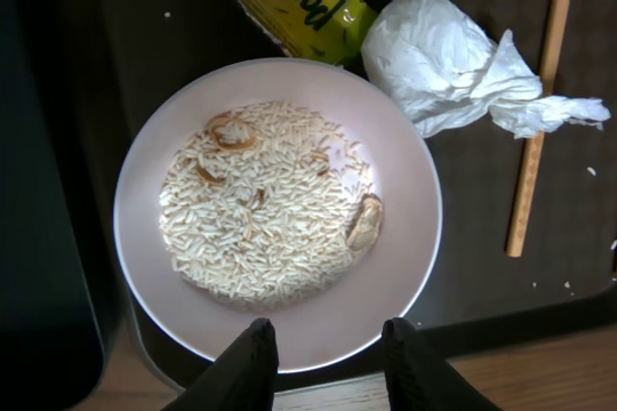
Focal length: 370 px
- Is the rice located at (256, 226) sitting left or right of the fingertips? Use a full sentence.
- From the hand's current position, the rice located at (256, 226) is to the left.
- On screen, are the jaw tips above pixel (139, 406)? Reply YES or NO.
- YES.
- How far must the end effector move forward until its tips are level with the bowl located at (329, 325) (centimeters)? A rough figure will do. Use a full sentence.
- Along the tool axis, the bowl located at (329, 325) sits beyond the tool tip by 6 centimeters.
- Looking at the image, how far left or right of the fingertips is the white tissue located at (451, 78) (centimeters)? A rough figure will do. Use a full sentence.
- The side offset from the fingertips to the white tissue located at (451, 78) works out to 5 centimeters right.
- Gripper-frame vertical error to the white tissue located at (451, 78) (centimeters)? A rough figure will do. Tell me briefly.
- You'd move 5 centimeters up.
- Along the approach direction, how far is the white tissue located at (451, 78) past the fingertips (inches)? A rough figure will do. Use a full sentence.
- For the fingertips to be even with the white tissue located at (451, 78), the arm must advance 4 inches.
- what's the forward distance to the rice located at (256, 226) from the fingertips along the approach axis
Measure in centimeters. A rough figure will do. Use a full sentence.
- The approach depth from the fingertips to the rice located at (256, 226) is about 7 centimeters.
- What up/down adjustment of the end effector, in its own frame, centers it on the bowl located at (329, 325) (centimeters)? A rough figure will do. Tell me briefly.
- Move the gripper 5 centimeters down.
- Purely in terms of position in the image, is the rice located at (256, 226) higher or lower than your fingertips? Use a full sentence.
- In the image, the rice located at (256, 226) appears higher than the fingertips.
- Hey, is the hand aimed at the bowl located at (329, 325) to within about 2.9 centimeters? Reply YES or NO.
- NO.
